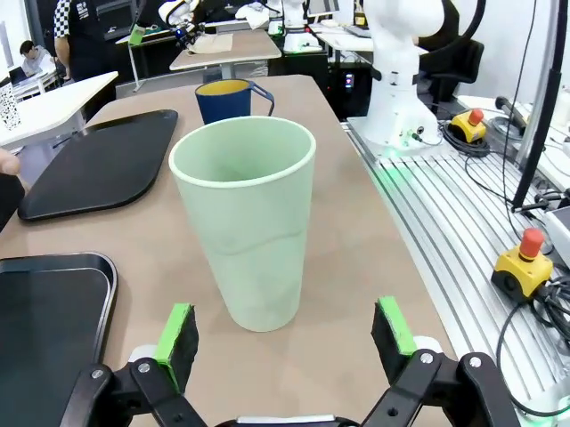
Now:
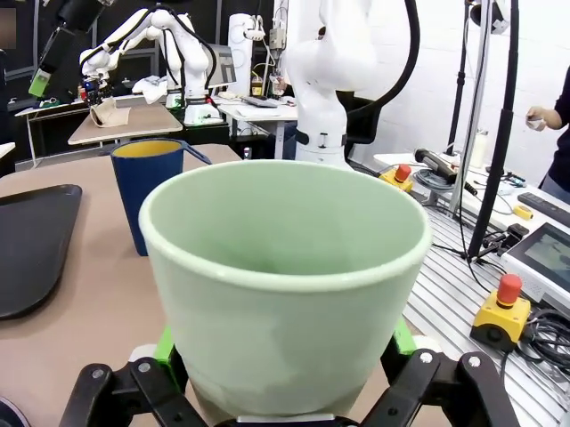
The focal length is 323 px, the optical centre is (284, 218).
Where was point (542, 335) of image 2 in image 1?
[563, 302]
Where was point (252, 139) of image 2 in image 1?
[356, 66]
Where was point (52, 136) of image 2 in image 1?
[155, 59]
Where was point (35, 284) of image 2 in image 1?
[134, 184]
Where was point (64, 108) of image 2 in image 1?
[166, 33]
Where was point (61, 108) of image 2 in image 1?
[163, 33]
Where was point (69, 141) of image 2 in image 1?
[171, 67]
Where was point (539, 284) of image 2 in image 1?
out of view
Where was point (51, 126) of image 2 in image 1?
[154, 50]
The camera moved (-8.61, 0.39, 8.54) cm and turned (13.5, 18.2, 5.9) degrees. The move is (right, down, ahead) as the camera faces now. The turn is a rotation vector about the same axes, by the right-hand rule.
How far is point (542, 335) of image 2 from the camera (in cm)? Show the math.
Same point in image 1: (563, 302)
Lens distortion: too large to triangulate
Depth by eye ≈ 37.5 cm
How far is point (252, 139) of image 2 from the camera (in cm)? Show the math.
Same point in image 1: (356, 66)
Lens distortion: too large to triangulate
Depth by eye ≈ 271.7 cm
